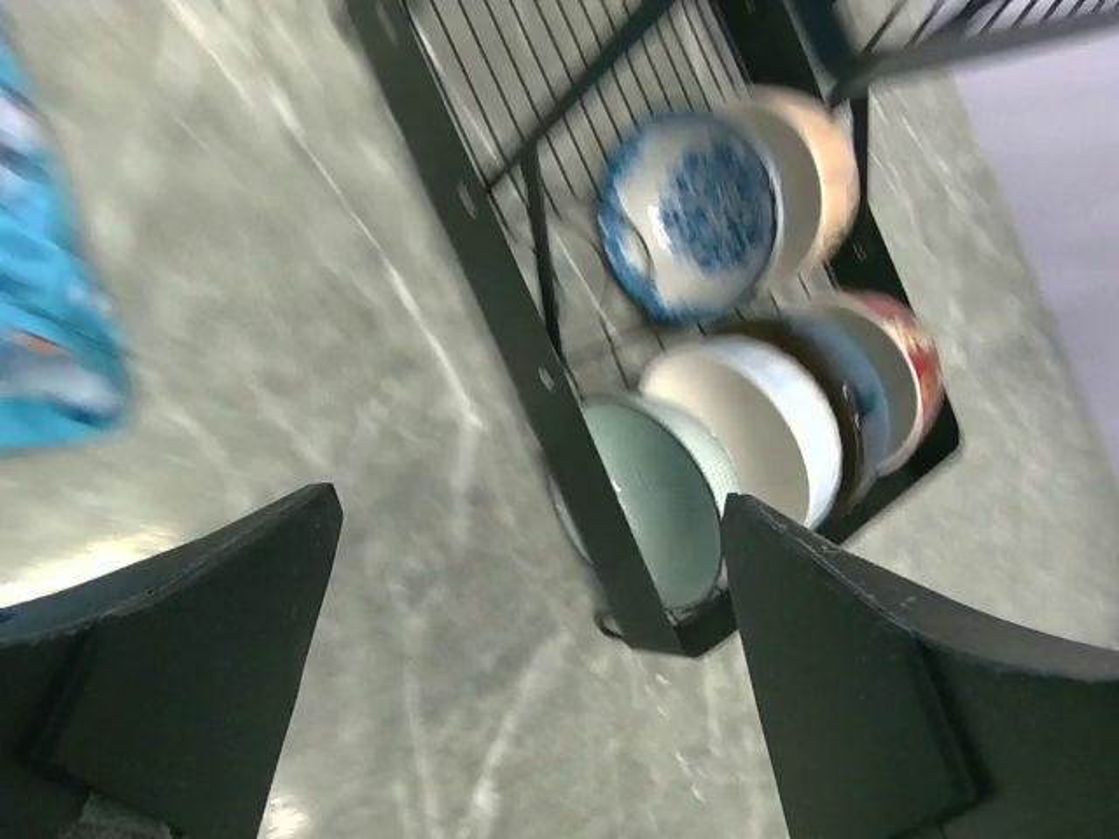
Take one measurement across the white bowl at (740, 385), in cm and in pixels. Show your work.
Physical span ≈ 10.2 cm
Opposite edges: (686, 345), (836, 489)
Span in pixels = √((836 − 686)² + (489 − 345)²) = 208 px
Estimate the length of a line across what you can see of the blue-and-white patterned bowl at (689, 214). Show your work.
Physical span ≈ 11.4 cm
Opposite edges: (689, 114), (689, 320)
Span in pixels = 320 − 114 = 206 px
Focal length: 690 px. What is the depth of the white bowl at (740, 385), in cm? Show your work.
Depth = focal length × physical span / span in pixels = 690 × 10.2 / 208 = 33.8 cm
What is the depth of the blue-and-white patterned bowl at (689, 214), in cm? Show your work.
Depth = focal length × physical span / span in pixels = 690 × 11.4 / 206 = 38.2 cm
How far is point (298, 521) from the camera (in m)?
0.126
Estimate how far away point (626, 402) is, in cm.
32.6
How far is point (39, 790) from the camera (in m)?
0.068
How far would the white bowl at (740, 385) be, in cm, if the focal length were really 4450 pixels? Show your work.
Depth = focal length × physical span / span in pixels = 4450 × 10.2 / 208 = 218.2 cm
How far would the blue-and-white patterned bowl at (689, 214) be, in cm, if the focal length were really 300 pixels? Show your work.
Depth = focal length × physical span / span in pixels = 300 × 11.4 / 206 = 16.6 cm
